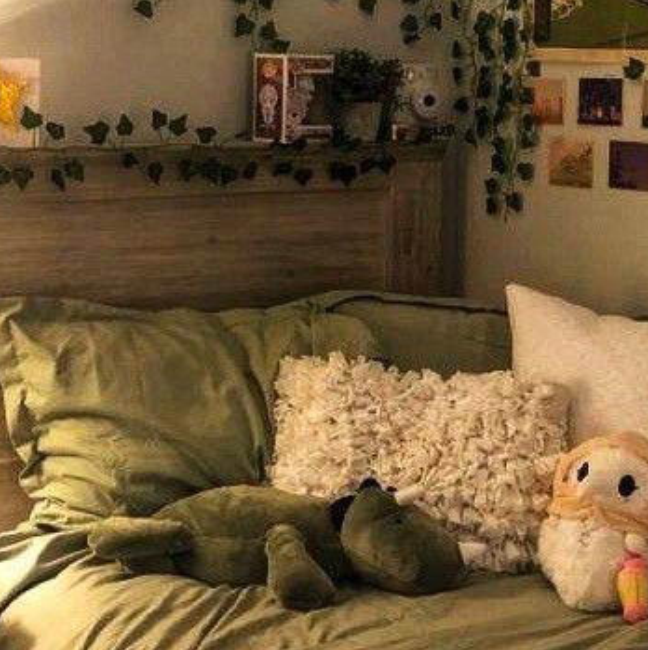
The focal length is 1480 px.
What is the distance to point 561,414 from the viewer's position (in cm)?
255

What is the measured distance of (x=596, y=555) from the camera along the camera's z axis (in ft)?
7.45

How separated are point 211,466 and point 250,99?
2.70 ft

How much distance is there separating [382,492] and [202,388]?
0.45 meters

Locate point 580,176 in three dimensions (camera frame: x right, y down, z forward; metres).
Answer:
(0.53, -0.31, 3.00)

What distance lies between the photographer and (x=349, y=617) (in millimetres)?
2226

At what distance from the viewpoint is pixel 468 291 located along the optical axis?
335 centimetres

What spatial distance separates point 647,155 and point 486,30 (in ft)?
1.75

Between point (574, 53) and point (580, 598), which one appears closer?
point (580, 598)

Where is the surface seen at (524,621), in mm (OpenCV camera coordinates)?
(297, 436, 2209)

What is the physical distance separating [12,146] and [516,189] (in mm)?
1084

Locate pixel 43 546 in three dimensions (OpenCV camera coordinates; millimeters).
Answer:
(-456, 359, 2491)

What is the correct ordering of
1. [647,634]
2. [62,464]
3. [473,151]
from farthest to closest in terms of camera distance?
[473,151], [62,464], [647,634]

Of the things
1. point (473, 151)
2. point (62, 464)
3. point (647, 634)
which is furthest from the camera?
point (473, 151)

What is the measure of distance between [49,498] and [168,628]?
1.67ft

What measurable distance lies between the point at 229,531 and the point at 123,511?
251 millimetres

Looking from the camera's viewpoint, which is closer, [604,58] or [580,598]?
[580,598]

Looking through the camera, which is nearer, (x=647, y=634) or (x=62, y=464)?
(x=647, y=634)

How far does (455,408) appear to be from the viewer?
2.58 m

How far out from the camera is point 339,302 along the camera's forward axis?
2.96 m

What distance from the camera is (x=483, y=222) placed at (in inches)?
129

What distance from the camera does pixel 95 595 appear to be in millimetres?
2337

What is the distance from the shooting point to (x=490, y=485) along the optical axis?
246cm
